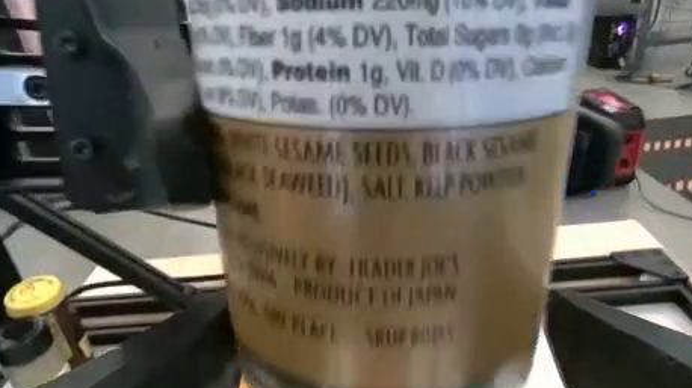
depth to the point at (673, 35): 389.6 cm
the point at (67, 26) behind the point at (239, 341) (depth): 3.0 cm
the point at (520, 218) depth value: 7.0 cm
the point at (308, 117) z-depth: 6.5 cm
